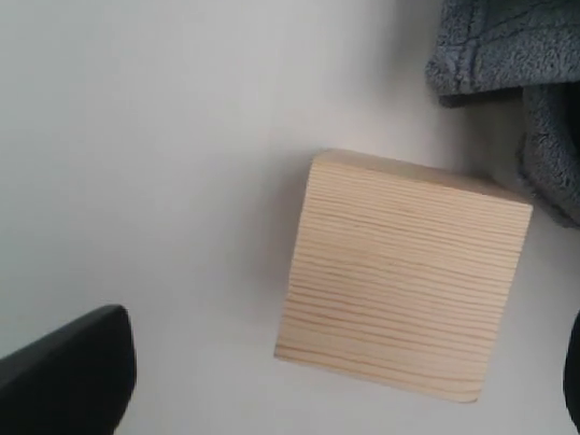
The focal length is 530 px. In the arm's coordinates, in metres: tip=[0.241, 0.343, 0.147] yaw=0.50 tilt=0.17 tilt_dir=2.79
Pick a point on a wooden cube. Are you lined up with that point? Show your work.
Wooden cube: at (404, 272)
Where the gripper would land: (366, 272)
Error right in the picture ≈ 0.013 m
Error up in the picture ≈ 0.001 m
Picture right, in the arm's axes = (cos(yaw), sin(yaw)) = (cos(0.50), sin(0.50)) = (0.878, 0.479)
Picture up, in the arm's axes = (-sin(yaw), cos(yaw)) = (-0.479, 0.878)
Move = error right × picture right + error up × picture up = 0.013 × (0.878, 0.479) + 0.001 × (-0.479, 0.878) = (0.011, 0.007) m
Target = tip + move = (0.241, 0.343) + (0.011, 0.007) = (0.252, 0.350) m
Distance to move = √(0.011² + 0.007²) = 0.013 m
Lined up (within 0.02 m)? 0.013 < 0.02, so yes
